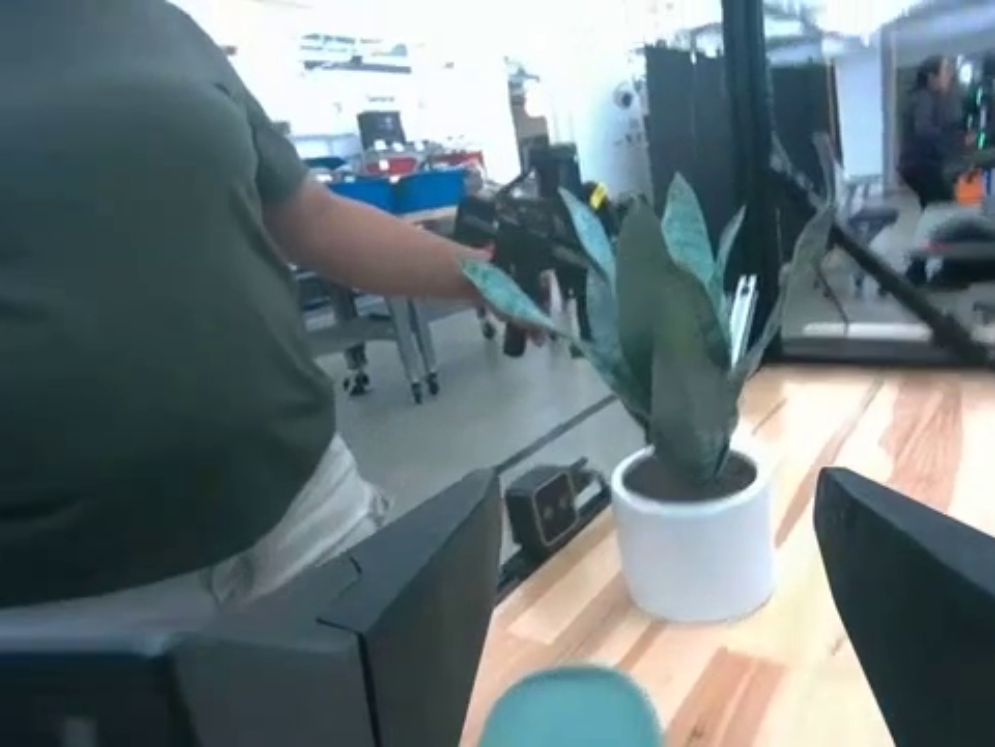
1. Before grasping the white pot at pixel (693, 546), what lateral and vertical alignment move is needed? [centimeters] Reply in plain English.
Move the gripper 4.1 cm to the right and 15.9 cm down.
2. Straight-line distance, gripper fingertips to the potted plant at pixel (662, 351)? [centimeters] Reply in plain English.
My estimate: 21.7 cm.
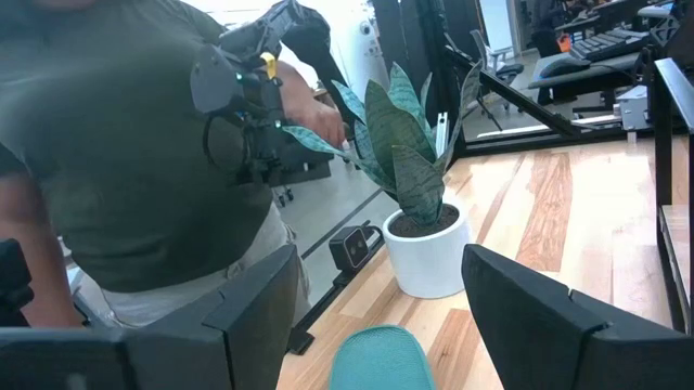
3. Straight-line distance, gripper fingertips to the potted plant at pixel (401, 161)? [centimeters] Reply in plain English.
My estimate: 22.0 cm.
